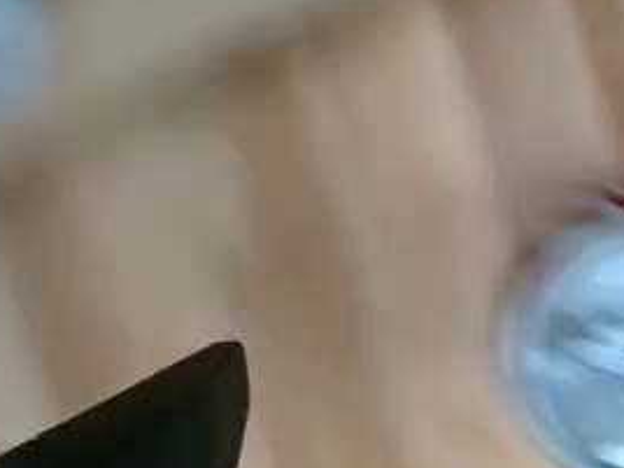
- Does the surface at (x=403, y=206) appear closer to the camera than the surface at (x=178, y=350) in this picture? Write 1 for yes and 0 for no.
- 1
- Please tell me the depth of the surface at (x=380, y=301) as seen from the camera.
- 28cm.
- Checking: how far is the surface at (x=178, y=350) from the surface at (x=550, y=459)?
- 15cm.
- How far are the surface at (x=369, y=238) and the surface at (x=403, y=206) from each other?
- 2cm.
